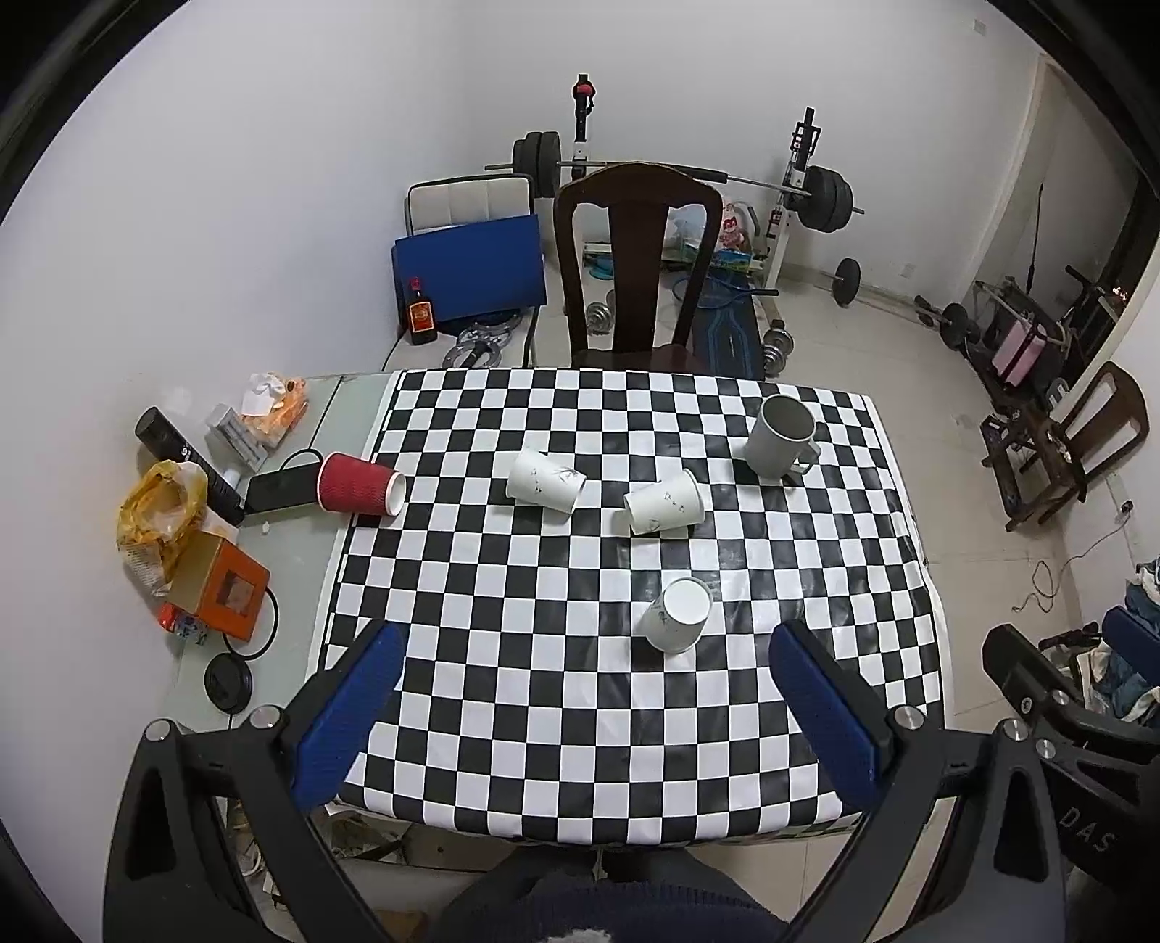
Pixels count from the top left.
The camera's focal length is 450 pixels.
required jaw opening for the white cup at pixel (x=537, y=479) ... 6 centimeters
the white cup at pixel (x=537, y=479) size along longest axis ... 9 centimeters
distance between the red paper cup at pixel (x=352, y=486) and the orange box at pixel (x=219, y=584) ... 24 centimeters
measured depth of the red paper cup at pixel (x=352, y=486) ... 55 centimeters
